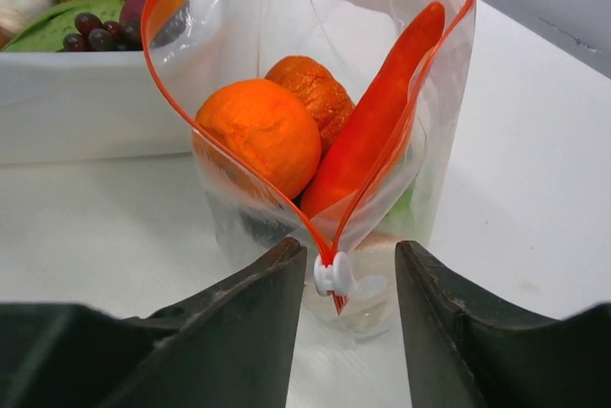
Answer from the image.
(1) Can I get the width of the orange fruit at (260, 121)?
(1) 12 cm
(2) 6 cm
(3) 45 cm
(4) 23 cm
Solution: 2
